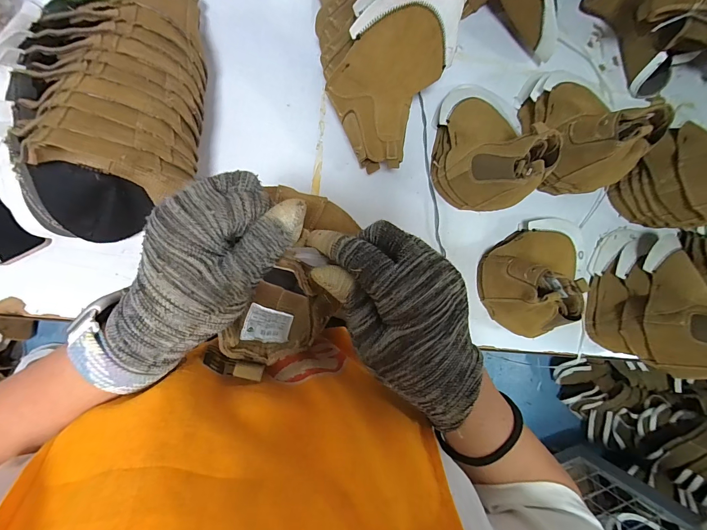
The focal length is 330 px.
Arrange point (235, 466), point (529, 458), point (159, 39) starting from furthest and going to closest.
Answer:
point (159, 39), point (529, 458), point (235, 466)

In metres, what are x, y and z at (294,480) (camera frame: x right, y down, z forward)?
(-0.032, 0.117, 0.182)

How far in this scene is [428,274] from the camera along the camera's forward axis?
204 millimetres

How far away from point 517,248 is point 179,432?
0.606m

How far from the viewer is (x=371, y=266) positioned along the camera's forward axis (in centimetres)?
20.0

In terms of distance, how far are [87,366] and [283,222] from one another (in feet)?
0.476

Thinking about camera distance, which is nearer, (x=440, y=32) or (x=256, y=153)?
(x=440, y=32)

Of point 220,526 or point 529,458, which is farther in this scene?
point 529,458

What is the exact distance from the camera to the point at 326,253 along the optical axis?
0.216 m

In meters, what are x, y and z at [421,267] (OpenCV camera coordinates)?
(0.042, 0.002, 0.205)

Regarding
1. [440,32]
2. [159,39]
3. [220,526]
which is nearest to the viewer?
[220,526]

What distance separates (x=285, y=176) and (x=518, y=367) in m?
1.476

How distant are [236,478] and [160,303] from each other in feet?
0.336

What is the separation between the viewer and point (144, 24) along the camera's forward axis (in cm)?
44.4

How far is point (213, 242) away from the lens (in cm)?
18.6

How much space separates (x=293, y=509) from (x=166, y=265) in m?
0.142

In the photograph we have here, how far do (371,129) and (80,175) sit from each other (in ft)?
1.386

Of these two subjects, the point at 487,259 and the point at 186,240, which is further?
the point at 487,259

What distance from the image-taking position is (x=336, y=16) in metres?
0.505

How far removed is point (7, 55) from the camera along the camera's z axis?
0.417 m

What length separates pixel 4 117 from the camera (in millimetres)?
432

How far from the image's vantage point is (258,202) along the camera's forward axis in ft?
0.645

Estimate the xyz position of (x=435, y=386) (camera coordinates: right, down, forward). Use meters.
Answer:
(0.051, 0.075, 0.207)
